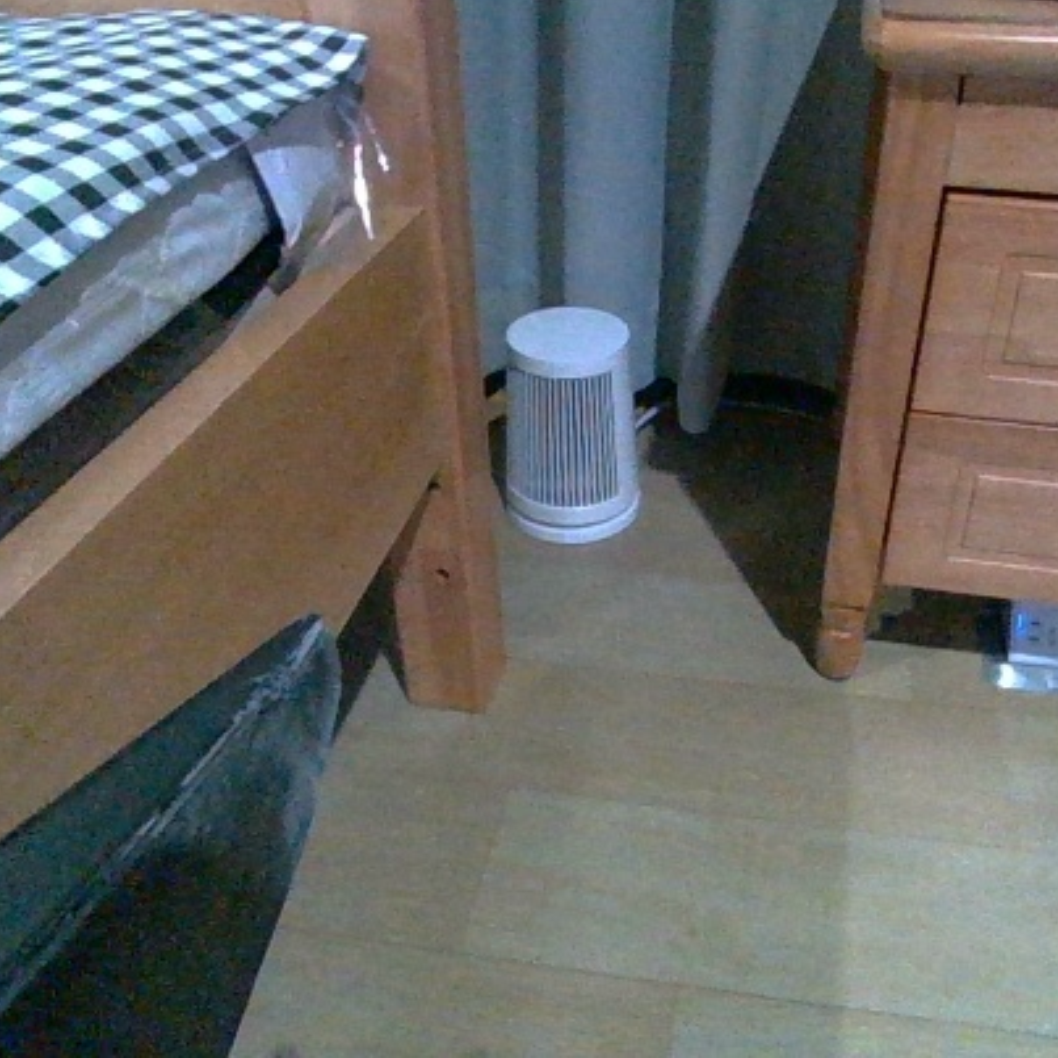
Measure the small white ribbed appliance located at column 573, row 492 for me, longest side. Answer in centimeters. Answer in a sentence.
The true length of the small white ribbed appliance located at column 573, row 492, not its pixel size, is 21.6 centimetres.

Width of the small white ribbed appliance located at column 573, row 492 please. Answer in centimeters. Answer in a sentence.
The breadth of the small white ribbed appliance located at column 573, row 492 is about 11.6 centimetres.

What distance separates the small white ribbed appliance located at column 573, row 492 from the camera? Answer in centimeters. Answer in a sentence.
The small white ribbed appliance located at column 573, row 492 lies at roughly 97.6 centimetres from the camera.

